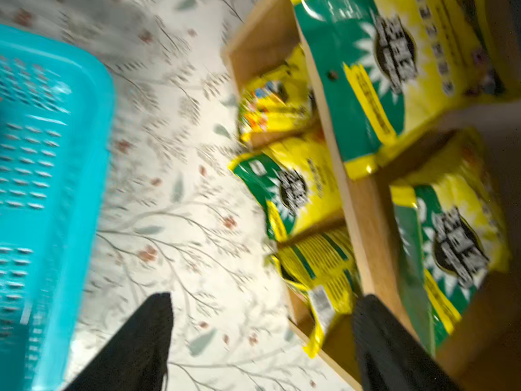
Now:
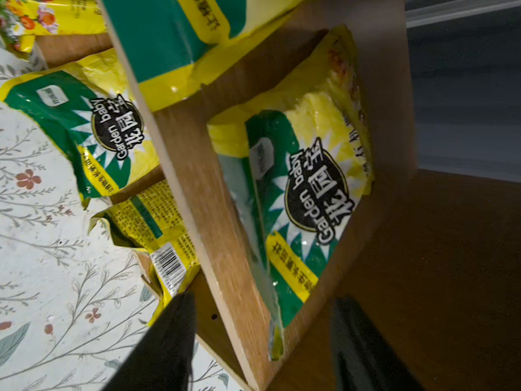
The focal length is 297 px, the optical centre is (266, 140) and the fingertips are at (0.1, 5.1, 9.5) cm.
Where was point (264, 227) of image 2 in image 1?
[422, 259]
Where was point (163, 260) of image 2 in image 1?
[317, 298]
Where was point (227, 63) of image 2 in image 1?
[393, 154]
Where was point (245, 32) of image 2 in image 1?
[403, 135]
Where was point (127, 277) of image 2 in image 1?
[278, 315]
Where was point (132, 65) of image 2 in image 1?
[340, 153]
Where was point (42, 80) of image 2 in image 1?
[253, 158]
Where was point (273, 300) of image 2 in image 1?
[427, 321]
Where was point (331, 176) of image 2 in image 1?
[467, 236]
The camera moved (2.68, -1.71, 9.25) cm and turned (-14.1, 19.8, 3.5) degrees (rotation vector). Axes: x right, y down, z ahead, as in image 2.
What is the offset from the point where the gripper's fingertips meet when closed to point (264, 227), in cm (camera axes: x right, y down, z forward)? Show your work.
Same point in image 1: (422, 259)
Lens distortion: small, but non-square pixels can throw off triangulation
Depth ≈ 11.7 cm
Right of the camera ≈ -0.1 cm
Down from the camera ≈ 3.2 cm
Offset = (right, down, depth) − fingertips = (-0.1, 3.2, 11.7) − (0.1, 5.1, 9.5) = (-0.2, -1.9, 2.2) cm
If I closed now, would that point be between the fingertips? no
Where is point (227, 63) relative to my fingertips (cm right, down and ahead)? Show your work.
Same point in image 1: (393, 154)
Lens distortion: small
Without the rotation = (393, 154) rotated by (14.1, -19.8, -3.5) degrees = (283, 77)
Shift in x = 283 − 227 = 56 px
Pixels from centre = 283 − 266 = 17 px
Depth = (focal length × move right − pixels from centre × move ahead) / shift = (297 × 2.68 − 17 × 9.25) / 56 = (795.96 − 157.25) / 56 = 638.71 / 56 = 11.4 cm
Right of the camera ≈ -1.5 cm
Down from the camera ≈ -2.7 cm
Offset = (right, down, depth) − fingertips = (-1.5, -2.7, 11.4) − (0.1, 5.1, 9.5) = (-1.6, -7.8, 1.9) cm
If I closed now, would that point be between the fingertips? no
